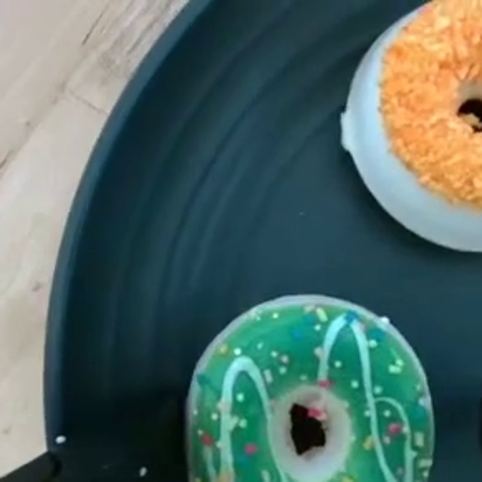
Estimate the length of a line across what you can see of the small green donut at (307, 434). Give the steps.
Real size ≈ 4.4 cm
Opposite edges: (186, 435), (433, 435)
Size in the image = 433 − 186 = 247 px
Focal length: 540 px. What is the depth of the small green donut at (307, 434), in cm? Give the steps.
Depth = focal length × real size ÷ size in the image = 540 × 4.4 ÷ 247 = 9.6 cm
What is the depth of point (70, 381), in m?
0.098
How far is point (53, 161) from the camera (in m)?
0.118
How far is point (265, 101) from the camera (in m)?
0.104
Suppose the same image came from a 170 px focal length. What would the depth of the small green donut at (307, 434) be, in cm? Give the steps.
Depth = focal length × real size ÷ size in the image = 170 × 4.4 ÷ 247 = 3.0 cm
